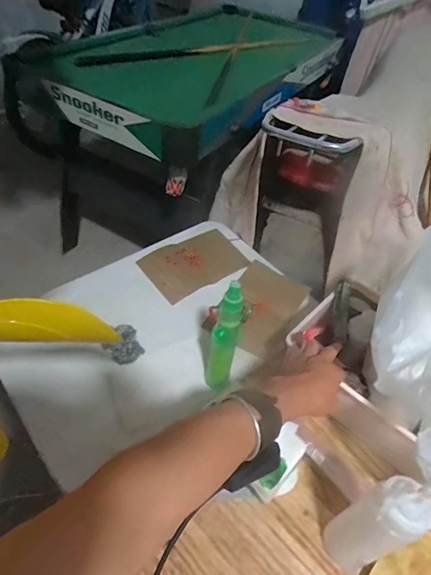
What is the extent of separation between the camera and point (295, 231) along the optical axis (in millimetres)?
880

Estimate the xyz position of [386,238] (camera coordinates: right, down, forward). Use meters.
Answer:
(0.362, -0.103, 0.813)

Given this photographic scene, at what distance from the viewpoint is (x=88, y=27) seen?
2112mm

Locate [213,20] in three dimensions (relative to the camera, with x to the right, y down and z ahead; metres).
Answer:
(-0.010, -1.142, 1.625)

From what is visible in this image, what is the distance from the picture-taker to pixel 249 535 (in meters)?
0.514

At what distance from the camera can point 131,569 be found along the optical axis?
0.775 feet

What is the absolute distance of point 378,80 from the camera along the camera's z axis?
1.303 meters

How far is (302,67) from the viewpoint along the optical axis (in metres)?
1.287

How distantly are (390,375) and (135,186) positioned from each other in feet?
4.041

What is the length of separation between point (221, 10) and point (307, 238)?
132.3 centimetres

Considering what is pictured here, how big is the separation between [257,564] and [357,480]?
0.597 ft

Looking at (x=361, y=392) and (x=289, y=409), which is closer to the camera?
(x=289, y=409)

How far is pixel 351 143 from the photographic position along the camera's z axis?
0.632 metres

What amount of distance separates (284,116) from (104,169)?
0.861 metres

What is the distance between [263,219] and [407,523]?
643 mm

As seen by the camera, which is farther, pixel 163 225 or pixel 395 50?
pixel 163 225

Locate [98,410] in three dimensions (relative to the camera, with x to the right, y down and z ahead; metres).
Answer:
(-0.201, 0.209, 0.668)

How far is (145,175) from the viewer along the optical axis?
4.762 ft

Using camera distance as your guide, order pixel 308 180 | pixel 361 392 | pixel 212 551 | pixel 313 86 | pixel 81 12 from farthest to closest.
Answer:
pixel 81 12 > pixel 313 86 > pixel 308 180 > pixel 361 392 > pixel 212 551

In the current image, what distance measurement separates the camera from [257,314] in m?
0.783

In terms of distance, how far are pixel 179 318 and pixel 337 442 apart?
0.349m

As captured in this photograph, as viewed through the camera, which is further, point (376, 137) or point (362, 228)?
point (362, 228)

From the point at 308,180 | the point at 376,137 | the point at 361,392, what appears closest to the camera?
the point at 361,392
